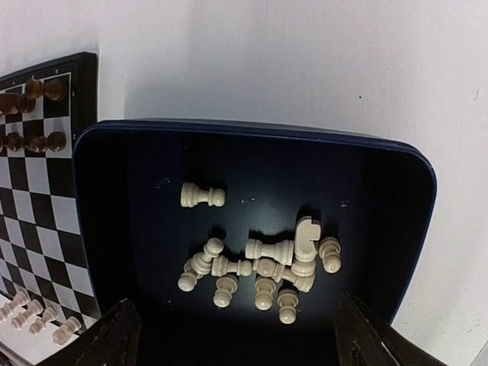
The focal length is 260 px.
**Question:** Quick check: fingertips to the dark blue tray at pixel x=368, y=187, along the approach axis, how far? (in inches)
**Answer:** 3.0 in

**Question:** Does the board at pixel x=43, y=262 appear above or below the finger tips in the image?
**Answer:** Above

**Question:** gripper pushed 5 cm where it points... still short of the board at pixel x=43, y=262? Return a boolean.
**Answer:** True

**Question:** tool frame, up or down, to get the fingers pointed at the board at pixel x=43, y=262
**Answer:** Down

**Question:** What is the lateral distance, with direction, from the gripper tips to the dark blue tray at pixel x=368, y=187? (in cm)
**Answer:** 8.6 cm to the right

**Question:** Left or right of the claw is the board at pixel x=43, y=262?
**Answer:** Left

